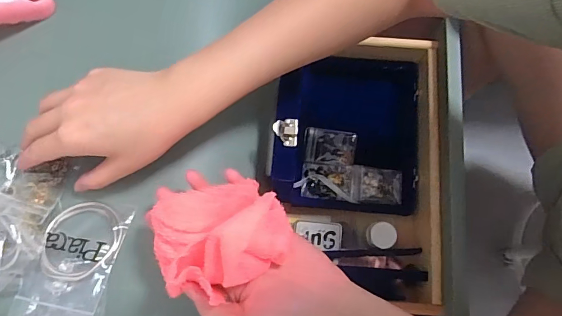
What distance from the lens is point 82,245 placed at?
31.4 centimetres

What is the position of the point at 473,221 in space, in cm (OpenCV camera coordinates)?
(38.2, 12.5, 79.4)

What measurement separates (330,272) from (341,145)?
27.8 centimetres

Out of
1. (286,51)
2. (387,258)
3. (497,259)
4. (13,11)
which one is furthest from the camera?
(497,259)

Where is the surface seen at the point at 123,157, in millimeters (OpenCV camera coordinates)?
(-118, -1, 299)

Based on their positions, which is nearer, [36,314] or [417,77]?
[36,314]

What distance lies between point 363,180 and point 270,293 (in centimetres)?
28.9

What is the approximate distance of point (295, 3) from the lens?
1.010ft

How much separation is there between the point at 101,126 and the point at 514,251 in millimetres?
730

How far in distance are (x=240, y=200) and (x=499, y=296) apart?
26.72 inches

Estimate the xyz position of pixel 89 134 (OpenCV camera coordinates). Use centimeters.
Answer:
(-13.5, -1.7, 28.2)

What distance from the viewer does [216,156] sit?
1.233 ft

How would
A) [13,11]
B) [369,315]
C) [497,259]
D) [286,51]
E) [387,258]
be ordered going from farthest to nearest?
[497,259] > [387,258] > [13,11] > [286,51] > [369,315]

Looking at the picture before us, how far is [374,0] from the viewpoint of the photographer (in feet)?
1.002

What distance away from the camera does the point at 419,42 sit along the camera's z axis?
0.508 meters

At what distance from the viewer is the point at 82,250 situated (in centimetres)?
31.2

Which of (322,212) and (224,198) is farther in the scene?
(322,212)

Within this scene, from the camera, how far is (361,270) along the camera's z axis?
18.68 inches

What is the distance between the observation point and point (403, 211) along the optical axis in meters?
0.515

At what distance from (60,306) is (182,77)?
0.193 m

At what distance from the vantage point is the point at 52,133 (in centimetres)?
29.1

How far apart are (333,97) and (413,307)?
0.283 meters

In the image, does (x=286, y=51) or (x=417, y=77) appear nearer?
(x=286, y=51)
